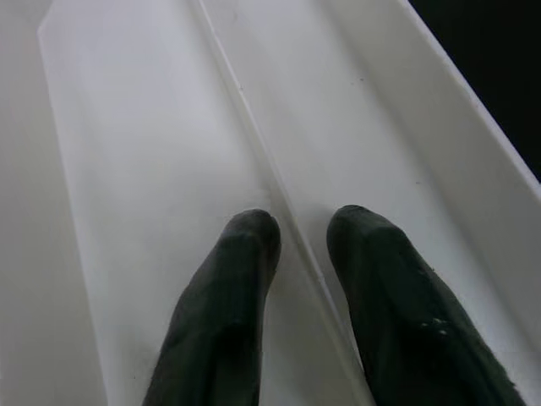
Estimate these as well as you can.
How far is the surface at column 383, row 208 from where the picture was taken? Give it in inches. About 4.2 in.
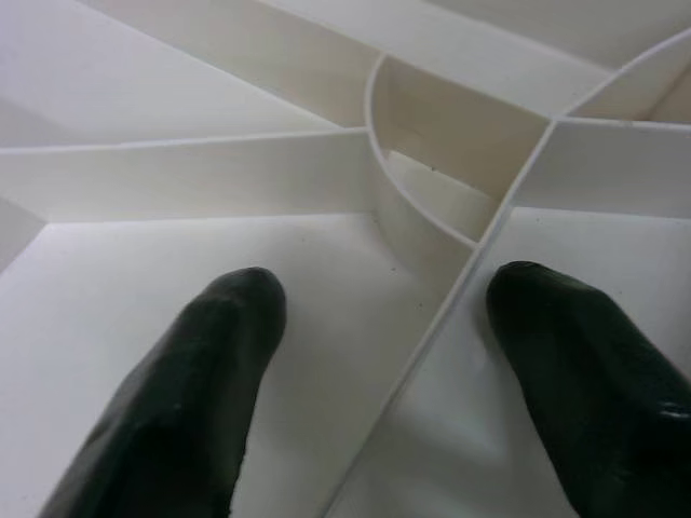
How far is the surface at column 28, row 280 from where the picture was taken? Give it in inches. About 5.3 in.
